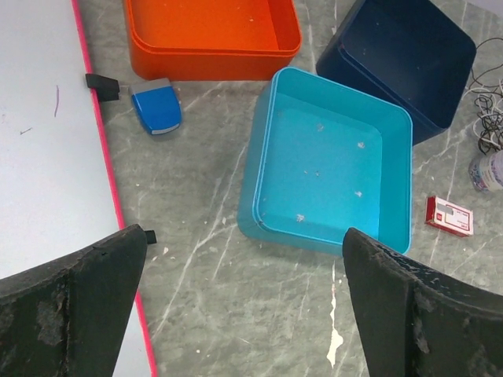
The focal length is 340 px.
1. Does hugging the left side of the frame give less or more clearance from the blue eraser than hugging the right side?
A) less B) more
A) less
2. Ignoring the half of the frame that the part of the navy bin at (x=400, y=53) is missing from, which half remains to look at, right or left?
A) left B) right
B) right
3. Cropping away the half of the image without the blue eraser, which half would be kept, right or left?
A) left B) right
A) left
